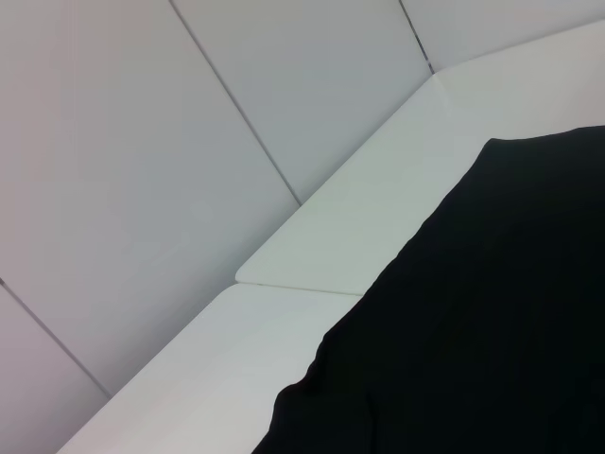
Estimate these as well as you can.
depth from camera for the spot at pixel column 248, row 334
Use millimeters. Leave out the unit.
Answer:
657
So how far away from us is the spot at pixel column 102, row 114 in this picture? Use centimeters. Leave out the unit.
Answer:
74.0
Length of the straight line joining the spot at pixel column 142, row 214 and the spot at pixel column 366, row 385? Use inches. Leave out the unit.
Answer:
17.3
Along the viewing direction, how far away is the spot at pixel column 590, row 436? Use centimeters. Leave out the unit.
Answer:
33.4
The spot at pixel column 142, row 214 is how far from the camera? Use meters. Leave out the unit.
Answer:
0.781
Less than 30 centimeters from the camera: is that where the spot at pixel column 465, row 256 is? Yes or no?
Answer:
no
